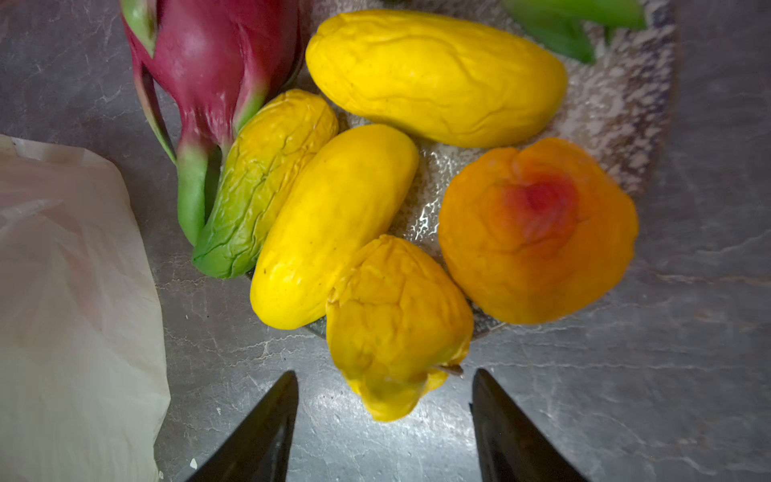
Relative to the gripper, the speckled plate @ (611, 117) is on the right.
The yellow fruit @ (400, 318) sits 1.0 inches from the gripper's fingertips.
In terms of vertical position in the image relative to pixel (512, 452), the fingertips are further up.
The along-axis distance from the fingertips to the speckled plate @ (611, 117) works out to 2.9 inches.
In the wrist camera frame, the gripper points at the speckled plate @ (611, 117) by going up.
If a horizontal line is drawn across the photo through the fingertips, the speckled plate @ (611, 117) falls above it.
